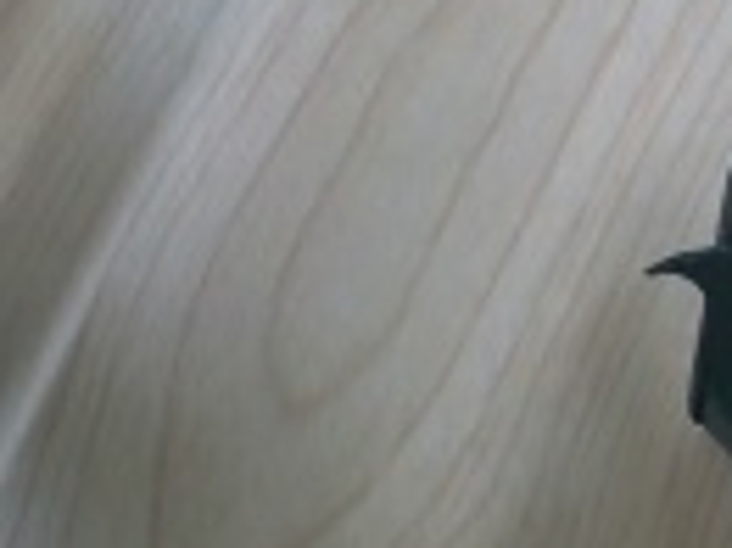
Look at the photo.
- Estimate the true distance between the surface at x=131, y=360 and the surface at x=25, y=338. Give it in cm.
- 1.1 centimetres
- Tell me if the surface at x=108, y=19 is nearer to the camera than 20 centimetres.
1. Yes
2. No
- 1.
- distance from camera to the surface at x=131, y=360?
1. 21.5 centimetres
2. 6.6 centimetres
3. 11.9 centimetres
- 3.
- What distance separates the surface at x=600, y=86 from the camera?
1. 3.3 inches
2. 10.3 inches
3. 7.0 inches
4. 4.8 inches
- 4.
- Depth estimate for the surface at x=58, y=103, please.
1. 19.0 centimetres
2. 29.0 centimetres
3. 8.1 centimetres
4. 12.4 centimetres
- 4.
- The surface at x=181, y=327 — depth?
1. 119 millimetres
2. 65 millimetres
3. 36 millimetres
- 1.
